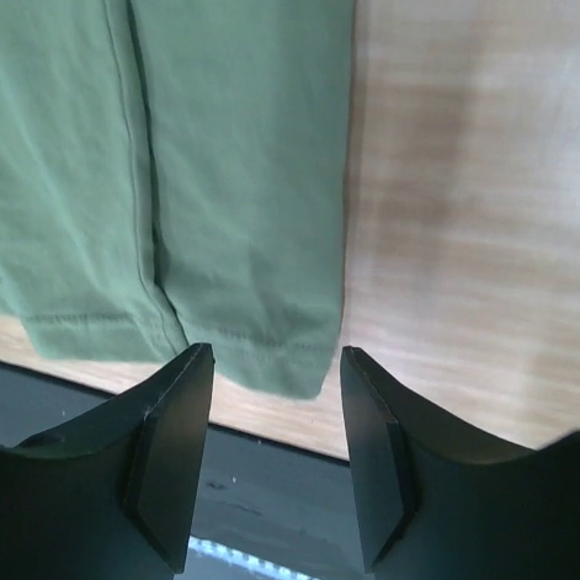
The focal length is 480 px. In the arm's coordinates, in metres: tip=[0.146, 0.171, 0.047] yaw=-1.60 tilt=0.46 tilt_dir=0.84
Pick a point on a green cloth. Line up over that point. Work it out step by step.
Green cloth: at (115, 173)
Where the gripper would land: (310, 292)
Offset right in the image ≈ -0.077 m
Offset up in the image ≈ 0.036 m
Image right, in the arm's axes = (cos(yaw), sin(yaw)) = (cos(-1.60), sin(-1.60)) = (-0.029, -1.000)
Image up, in the arm's axes = (-sin(yaw), cos(yaw)) = (1.000, -0.029)
Move = offset right · image right + offset up · image up = -0.077 · (-0.029, -1.000) + 0.036 · (1.000, -0.029) = (0.038, 0.076) m
Goal = tip + move = (0.146, 0.171) + (0.038, 0.076) = (0.184, 0.247) m
Distance to move = √(0.038² + 0.076²) = 0.085 m
Lined up before the move (within 0.02 m)? 0.085 ≥ 0.02, so no
